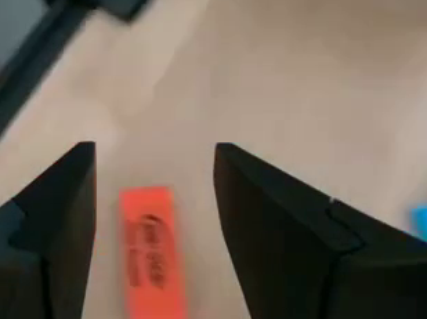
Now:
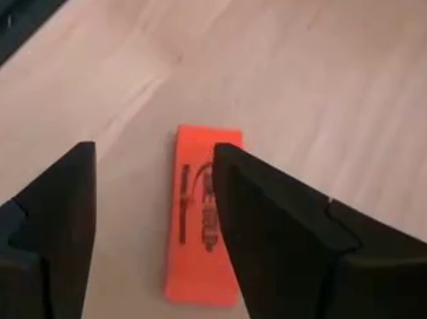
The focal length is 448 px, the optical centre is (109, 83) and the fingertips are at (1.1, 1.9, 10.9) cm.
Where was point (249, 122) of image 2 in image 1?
[179, 177]
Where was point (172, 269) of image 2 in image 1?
[129, 306]
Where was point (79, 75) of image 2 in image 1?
[53, 144]
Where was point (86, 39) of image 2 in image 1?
[57, 113]
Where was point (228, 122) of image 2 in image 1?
[163, 179]
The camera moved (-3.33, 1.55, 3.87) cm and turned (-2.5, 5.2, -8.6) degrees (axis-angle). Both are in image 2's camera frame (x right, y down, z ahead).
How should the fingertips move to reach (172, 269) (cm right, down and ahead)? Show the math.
Same point in image 1: (129, 306)
Lens distortion: small
Without the rotation = (129, 306) rotated by (2.5, -5.2, 8.6) degrees = (57, 280)
Shift in x = 57 - 172 = -115 px
Pixels from centre = 57 - 109 = -52 px
Depth = (focal length * move right - pixels from centre * move ahead) / shift = (448 * (-3.33) - (-52) * 3.87) / (-115) = (-1491.84 - (-201.24)) / (-115) = -1290.6 / (-115) = 11.2 cm
Right of the camera = (x - centre x) * depth / focal length = (172 - 109) * 11.2 / 448 = 1.6 cm
Down from the camera = (y - centre y) * depth / focal length = (269 - 83) * 11.2 / 448 = 4.6 cm
Offset = (right, down, depth) - fingertips = (1.6, 4.6, 11.2) - (1.1, 1.9, 10.9) = (0.5, 2.7, 0.3) cm
If I closed now, would that point be between the fingertips? no
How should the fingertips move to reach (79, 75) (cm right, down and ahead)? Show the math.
Same point in image 1: (53, 144)
Lens distortion: small
Without the rotation = (53, 144) rotated by (2.5, -5.2, 8.6) degrees = (4, 113)
Shift in x = 4 - 79 = -75 px
Pixels from centre = 4 - 109 = -105 px
Depth = (focal length * move right - pixels from centre * move ahead) / shift = (448 * (-3.33) - (-105) * 3.87) / (-75) = (-1491.84 - (-406.35)) / (-75) = -1085.49 / (-75) = 14.5 cm
Right of the camera = (x - centre x) * depth / focal length = (79 - 109) * 14.5 / 448 = -1.0 cm
Down from the camera = (y - centre y) * depth / focal length = (75 - 83) * 14.5 / 448 = -0.3 cm
Offset = (right, down, depth) - fingertips = (-1.0, -0.3, 14.5) - (1.1, 1.9, 10.9) = (-2.1, -2.2, 3.6) cm
If I closed now, would that point be between the fingertips? no
